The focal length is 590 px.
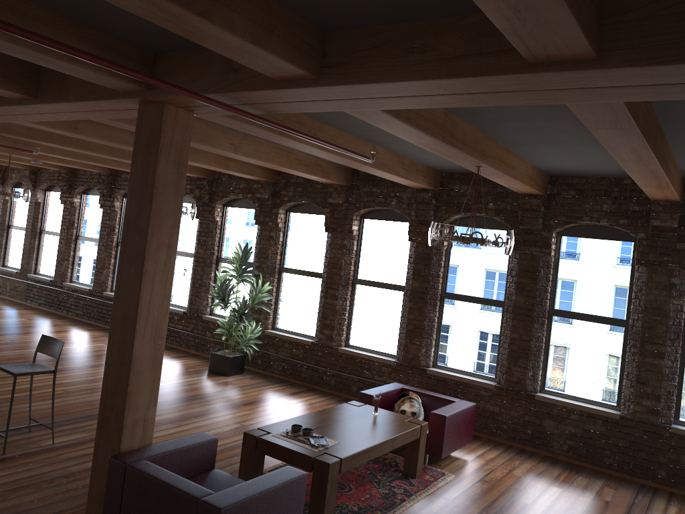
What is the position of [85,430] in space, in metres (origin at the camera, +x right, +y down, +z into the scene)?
(-2.66, 2.08, 6.12)

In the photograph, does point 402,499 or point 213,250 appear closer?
point 402,499

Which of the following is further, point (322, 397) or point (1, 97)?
point (322, 397)

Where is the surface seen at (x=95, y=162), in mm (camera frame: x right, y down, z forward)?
(-4289, -1167, 10283)

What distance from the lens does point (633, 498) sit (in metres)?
6.08

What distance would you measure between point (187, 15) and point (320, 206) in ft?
22.1

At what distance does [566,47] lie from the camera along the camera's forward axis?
2427 millimetres

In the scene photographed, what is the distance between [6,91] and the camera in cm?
477

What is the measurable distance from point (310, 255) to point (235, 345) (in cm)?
204

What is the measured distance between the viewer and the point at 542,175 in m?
7.11

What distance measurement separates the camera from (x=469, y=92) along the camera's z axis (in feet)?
10.1

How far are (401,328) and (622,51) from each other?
6.35 metres

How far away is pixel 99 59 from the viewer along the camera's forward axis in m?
3.14

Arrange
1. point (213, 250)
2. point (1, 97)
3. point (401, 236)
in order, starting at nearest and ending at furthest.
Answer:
point (1, 97) < point (401, 236) < point (213, 250)

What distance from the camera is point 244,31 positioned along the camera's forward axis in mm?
2815

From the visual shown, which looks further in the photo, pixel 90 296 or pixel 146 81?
pixel 90 296

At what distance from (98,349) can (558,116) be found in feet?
27.7

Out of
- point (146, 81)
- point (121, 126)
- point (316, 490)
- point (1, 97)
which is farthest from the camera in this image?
point (121, 126)

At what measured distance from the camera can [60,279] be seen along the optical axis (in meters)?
13.1

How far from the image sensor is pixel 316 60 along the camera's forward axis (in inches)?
130

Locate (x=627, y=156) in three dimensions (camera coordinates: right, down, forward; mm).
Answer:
(2126, -543, 4427)

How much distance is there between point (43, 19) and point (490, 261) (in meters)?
6.06

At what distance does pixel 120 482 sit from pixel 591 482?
494 centimetres
